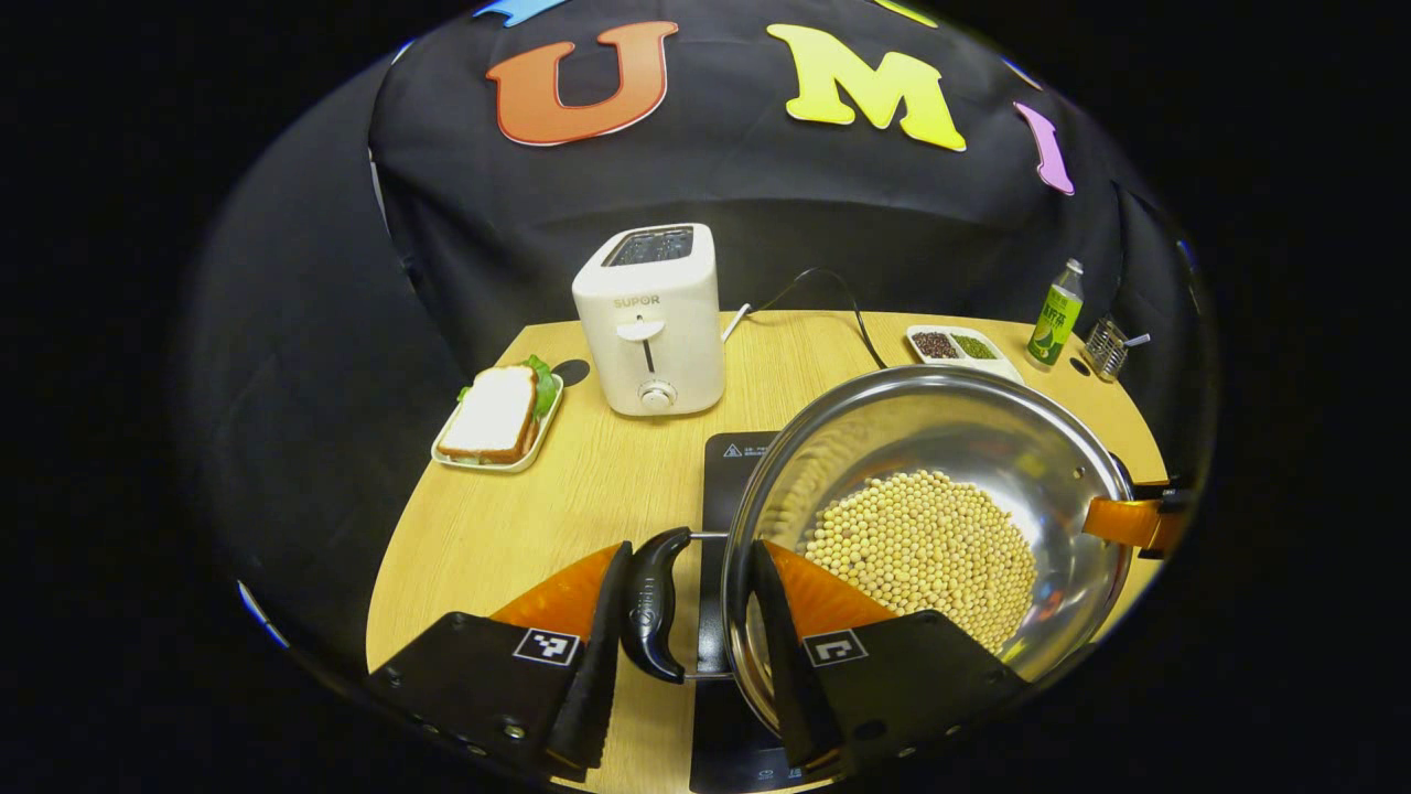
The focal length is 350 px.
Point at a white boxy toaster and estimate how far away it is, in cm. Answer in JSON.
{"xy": [644, 285], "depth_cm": 24.0}
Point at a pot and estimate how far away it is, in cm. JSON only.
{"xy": [933, 417], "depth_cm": 19.4}
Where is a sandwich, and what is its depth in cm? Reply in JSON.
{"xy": [507, 398], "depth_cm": 30.6}
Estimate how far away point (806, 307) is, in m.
0.546
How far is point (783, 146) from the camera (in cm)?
35.9
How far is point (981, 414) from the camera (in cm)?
18.5
